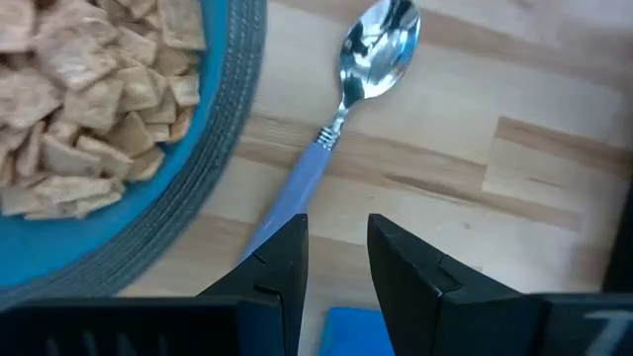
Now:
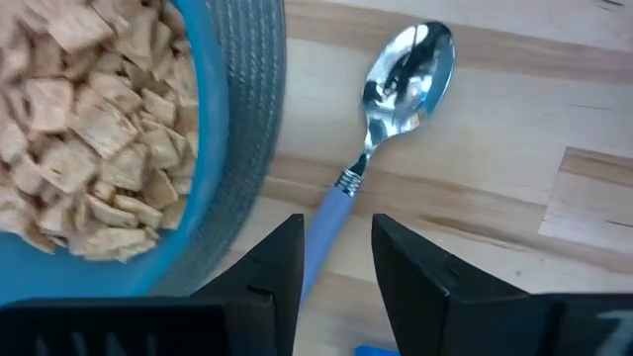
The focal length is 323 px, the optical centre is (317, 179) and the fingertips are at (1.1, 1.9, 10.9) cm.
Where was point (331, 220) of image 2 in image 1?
[306, 182]
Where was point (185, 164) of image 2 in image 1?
[162, 110]
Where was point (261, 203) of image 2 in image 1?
[234, 162]
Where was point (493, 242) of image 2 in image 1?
[447, 199]
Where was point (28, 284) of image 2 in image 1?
out of view
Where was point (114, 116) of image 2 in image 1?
[89, 43]
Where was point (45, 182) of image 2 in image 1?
out of view
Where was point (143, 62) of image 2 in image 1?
out of view
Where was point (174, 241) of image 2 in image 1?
[142, 196]
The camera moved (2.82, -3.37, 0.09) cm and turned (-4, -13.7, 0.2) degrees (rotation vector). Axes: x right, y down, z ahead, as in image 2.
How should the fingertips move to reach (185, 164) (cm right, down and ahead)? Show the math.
Match in image 1: (162, 110)
Lens distortion: small
With the camera's turn undone = (162, 110) rotated by (4, 13.7, -0.2) degrees = (247, 93)
Parallax in y = 93 − 164 = -71 px
Pixels from centre = 93 − 179 = -86 px
Depth = (focal length × move down − pixels from centre × move ahead) / parallax = (323 × (-3.37) − (-86) × 0.09) / (-71) = (-1088.51 − (-7.74)) / (-71) = -1080.77 / (-71) = 15.2 cm
Right of the camera = (x − centre x) × depth / focal length = (185 − 317) × 15.2 / 323 = -6.2 cm
Down from the camera = (y − centre y) × depth / focal length = (164 − 179) × 15.2 / 323 = -0.7 cm
Offset = (right, down, depth) − fingertips = (-6.2, -0.7, 15.2) − (1.1, 1.9, 10.9) = (-7.3, -2.6, 4.3) cm
Between the fingers? no
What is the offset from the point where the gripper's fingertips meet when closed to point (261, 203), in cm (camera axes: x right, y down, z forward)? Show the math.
Match in image 1: (234, 162)
Lens distortion: small
With the camera's turn undone = (234, 162) rotated by (4, 13.7, -0.2) degrees = (313, 140)
Parallax in y = 140 − 203 = -63 px
Pixels from centre = 140 − 179 = -39 px
Depth = (focal length × move down − pixels from centre × move ahead) / parallax = (323 × (-3.37) − (-39) × 0.09) / (-63) = (-1088.51 − (-3.51)) / (-63) = -1085 / (-63) = 17.2 cm
Right of the camera = (x − centre x) × depth / focal length = (261 − 317) × 17.2 / 323 = -3.0 cm
Down from the camera = (y − centre y) × depth / focal length = (203 − 179) × 17.2 / 323 = 1.3 cm
Offset = (right, down, depth) − fingertips = (-3.0, 1.3, 17.2) − (1.1, 1.9, 10.9) = (-4.1, -0.6, 6.3) cm
Between the fingers? no
